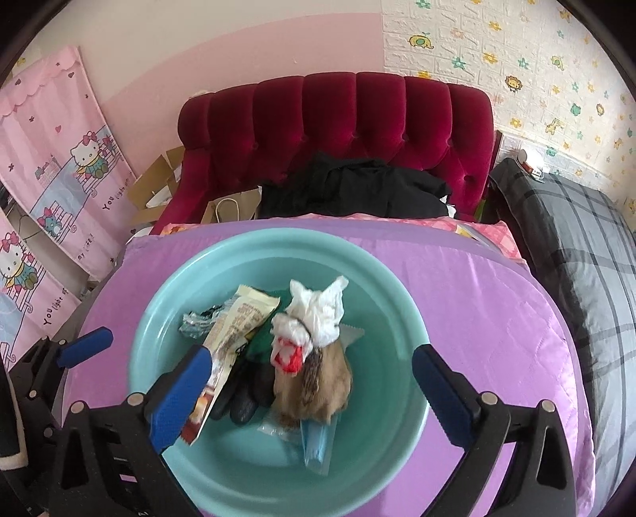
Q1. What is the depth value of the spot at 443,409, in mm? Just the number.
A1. 77

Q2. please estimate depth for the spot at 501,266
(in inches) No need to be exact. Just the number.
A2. 11

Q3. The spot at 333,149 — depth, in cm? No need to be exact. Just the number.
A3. 78

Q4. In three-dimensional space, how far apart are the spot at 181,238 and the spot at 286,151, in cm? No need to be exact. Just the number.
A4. 59

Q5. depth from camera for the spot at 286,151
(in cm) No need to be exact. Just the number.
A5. 80

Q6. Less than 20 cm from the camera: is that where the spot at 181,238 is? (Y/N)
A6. N

